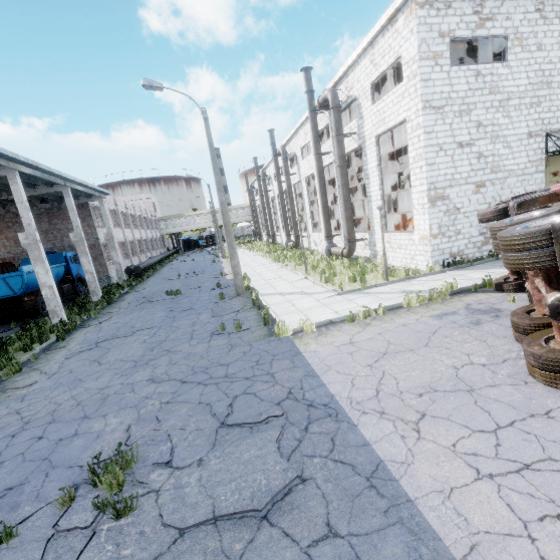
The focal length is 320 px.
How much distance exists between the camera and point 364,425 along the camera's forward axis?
16.6 ft

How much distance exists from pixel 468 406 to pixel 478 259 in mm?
11989

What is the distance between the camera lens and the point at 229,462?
4.76 meters

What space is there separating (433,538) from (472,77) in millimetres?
16787

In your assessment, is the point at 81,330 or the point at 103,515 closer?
the point at 103,515

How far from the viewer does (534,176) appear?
15.1 meters

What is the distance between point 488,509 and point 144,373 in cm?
807

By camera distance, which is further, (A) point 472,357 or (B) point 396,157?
(B) point 396,157

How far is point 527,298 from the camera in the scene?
9293mm

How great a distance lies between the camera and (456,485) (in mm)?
3693

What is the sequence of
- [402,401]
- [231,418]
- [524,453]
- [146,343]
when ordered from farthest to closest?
[146,343] > [231,418] > [402,401] > [524,453]

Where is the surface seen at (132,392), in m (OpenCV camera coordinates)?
(-3.52, 2.73, 7.73)

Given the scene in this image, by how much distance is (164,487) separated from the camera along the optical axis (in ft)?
14.9

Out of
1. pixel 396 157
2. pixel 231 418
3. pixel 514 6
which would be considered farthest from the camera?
pixel 396 157

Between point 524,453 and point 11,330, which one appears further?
point 11,330

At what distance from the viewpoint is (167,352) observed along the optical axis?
1010 centimetres

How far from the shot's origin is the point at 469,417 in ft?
15.7

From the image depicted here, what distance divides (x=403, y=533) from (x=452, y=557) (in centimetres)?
47

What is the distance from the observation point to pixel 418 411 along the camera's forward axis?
5.14 metres

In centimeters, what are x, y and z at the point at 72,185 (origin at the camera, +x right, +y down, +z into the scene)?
(-1371, -624, 2215)

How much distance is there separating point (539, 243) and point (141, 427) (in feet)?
24.6

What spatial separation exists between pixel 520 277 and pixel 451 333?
14.0 ft

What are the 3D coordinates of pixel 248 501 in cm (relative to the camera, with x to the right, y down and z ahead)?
(-39, 278, 392)
